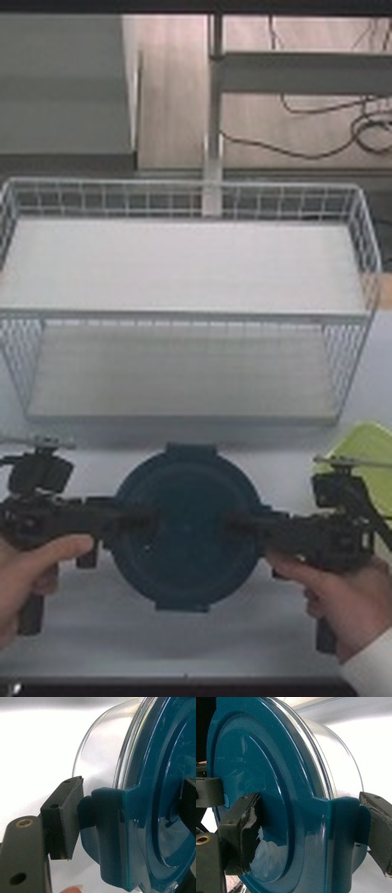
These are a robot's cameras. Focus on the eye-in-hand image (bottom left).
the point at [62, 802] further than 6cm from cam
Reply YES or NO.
YES
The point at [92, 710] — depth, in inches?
roughly 10in
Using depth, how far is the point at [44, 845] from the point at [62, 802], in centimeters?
roughly 2cm
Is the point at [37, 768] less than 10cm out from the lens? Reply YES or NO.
NO
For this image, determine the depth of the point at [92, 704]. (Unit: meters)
roughly 0.26m
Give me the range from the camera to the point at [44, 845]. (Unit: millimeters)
roughly 65mm
